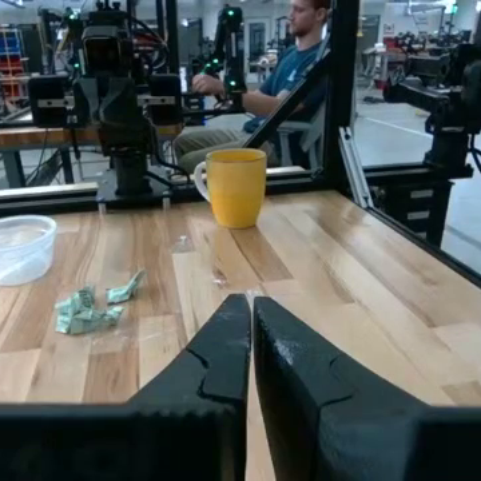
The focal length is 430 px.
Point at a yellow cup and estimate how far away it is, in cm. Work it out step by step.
Position in the image: (234, 166)
Opposite edges: (230, 150), (230, 227)
Span in pixels = 227 - 150 = 77 px
Real span ≈ 11.3 cm
Distance = focal length × real span / span in pixels = 430 × 11.3 / 77 = 63.1 cm
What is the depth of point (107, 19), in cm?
56.7
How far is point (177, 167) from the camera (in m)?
0.780
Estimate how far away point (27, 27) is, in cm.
391.3
